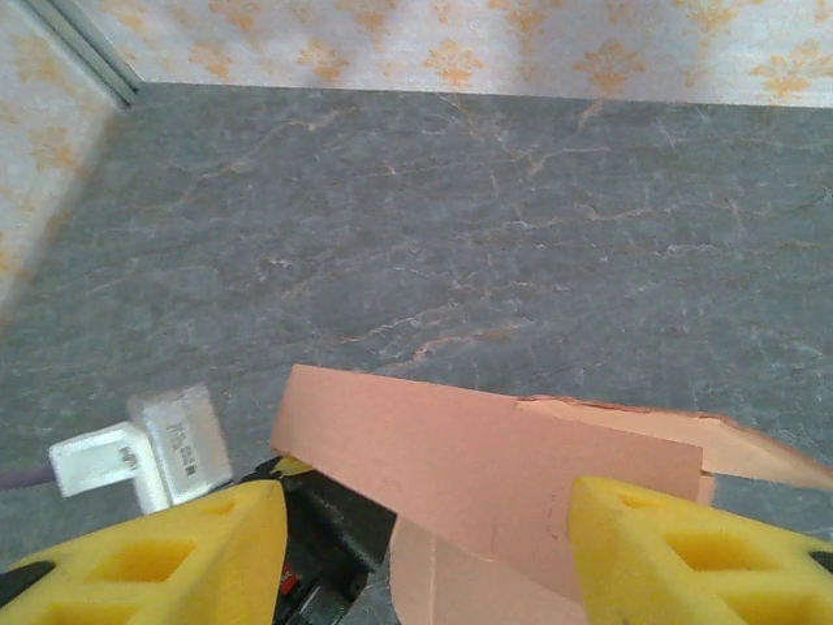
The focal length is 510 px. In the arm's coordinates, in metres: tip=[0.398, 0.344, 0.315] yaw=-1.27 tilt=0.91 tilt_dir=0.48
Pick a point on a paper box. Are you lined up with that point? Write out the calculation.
Paper box: at (475, 468)
Going straight down, the gripper lands at: (457, 511)
Gap right in the image: about 0.005 m
Gap up in the image: about 0.011 m
Image right, in the arm's axes = (cos(yaw), sin(yaw)) = (cos(-1.27), sin(-1.27)) = (0.296, -0.955)
Image up, in the arm's axes = (-sin(yaw), cos(yaw)) = (0.955, 0.296)
Move = gap right * image right + gap up * image up = 0.005 * (0.296, -0.955) + 0.011 * (0.955, 0.296) = (0.012, -0.002) m
Target = tip + move = (0.398, 0.344) + (0.012, -0.002) = (0.410, 0.342) m
Length of the move = sqrt(0.012^2 + (-0.002)^2) = 0.012 m
Lined up (within 0.02 m)? 0.012 < 0.02, so yes
